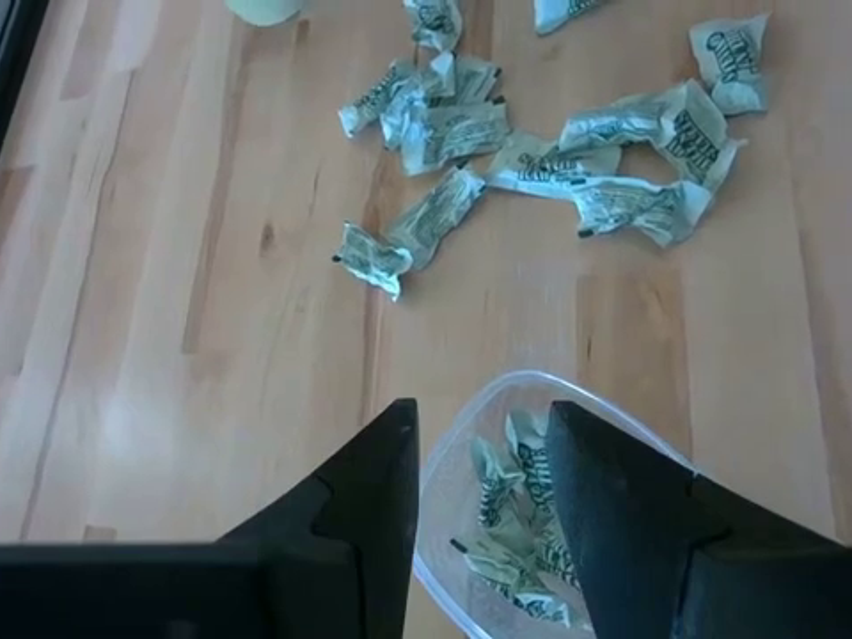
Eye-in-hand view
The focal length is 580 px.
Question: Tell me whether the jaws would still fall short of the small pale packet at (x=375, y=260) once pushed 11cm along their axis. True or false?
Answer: True.

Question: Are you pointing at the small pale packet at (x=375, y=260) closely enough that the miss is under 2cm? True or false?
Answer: False.

